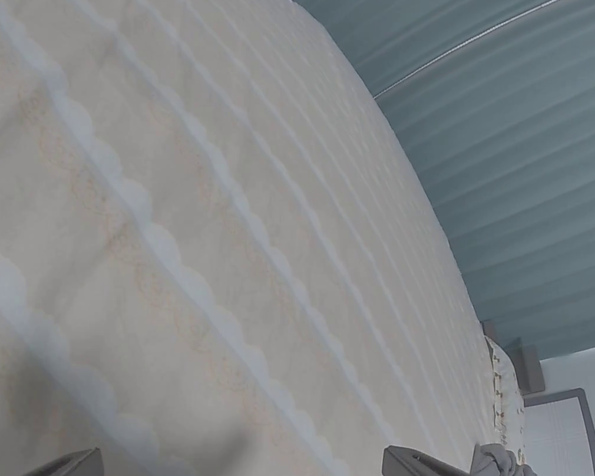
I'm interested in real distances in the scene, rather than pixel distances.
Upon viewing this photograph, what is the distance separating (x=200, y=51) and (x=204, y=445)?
322 mm

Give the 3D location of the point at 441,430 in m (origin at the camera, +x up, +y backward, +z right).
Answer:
(-0.281, -0.400, 0.236)

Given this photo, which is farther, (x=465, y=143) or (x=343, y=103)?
(x=465, y=143)

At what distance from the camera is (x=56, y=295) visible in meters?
0.097

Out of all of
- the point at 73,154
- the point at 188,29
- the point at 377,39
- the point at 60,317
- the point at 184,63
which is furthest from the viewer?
the point at 377,39

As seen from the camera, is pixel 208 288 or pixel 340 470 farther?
pixel 340 470

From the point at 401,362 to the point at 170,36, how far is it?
416 millimetres

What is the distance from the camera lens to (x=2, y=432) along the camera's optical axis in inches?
2.33

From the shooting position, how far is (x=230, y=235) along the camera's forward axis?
194 mm

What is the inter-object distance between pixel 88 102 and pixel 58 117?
0.024 metres

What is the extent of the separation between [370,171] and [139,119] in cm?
44.1

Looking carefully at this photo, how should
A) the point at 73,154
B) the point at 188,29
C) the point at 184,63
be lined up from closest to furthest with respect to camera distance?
the point at 73,154 → the point at 184,63 → the point at 188,29

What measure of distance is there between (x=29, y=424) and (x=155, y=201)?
0.124m

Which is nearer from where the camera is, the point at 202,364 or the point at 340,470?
the point at 202,364

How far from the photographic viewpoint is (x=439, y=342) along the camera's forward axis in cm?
52.9

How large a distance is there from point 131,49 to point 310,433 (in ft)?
0.994

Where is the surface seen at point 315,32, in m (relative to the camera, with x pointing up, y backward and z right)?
(0.620, -0.872, 0.073)

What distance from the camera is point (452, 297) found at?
2.728 feet

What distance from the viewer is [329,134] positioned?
1.482 ft

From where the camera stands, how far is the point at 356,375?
249 millimetres

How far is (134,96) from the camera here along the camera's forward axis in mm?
177

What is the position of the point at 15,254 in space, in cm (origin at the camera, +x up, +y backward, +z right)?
(-0.1, -9.0, -10.9)

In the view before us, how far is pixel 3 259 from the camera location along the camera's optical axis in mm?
85
